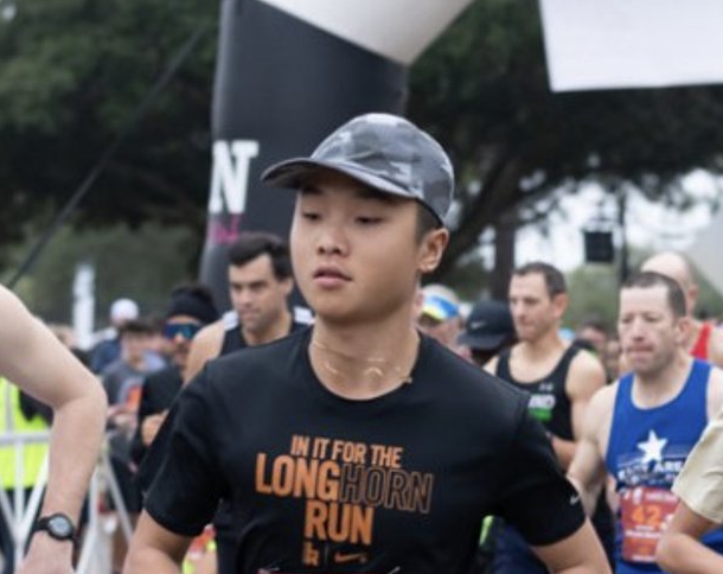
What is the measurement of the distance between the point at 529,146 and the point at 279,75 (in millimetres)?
25974

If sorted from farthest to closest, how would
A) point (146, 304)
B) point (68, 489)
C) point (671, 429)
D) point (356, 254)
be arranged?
point (146, 304), point (671, 429), point (68, 489), point (356, 254)

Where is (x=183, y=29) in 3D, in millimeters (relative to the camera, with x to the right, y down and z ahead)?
(-2733, -3950, 36281)

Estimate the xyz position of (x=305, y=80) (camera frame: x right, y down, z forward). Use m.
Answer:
(-0.30, -1.11, 12.72)

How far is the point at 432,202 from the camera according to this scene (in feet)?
12.8

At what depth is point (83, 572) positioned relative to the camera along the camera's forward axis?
14.2 meters

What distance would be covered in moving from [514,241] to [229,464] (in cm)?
4135

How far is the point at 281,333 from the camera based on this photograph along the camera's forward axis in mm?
8420

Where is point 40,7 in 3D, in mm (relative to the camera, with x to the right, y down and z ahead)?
(-5115, -4450, 37847)

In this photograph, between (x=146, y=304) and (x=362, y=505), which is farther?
(x=146, y=304)

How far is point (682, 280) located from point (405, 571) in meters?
4.98

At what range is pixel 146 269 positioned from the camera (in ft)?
237

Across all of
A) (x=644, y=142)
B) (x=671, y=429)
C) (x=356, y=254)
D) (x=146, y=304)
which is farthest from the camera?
(x=146, y=304)

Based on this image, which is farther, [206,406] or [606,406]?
[606,406]

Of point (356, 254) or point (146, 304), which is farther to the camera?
point (146, 304)

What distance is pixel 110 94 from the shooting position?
36995 millimetres

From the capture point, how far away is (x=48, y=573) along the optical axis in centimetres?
473

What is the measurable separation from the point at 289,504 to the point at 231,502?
21 centimetres

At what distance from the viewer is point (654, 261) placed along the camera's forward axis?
346 inches

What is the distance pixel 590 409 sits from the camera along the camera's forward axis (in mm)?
8000

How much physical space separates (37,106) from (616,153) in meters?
9.65

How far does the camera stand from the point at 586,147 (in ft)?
127

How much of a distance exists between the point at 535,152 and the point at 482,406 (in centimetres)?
3515
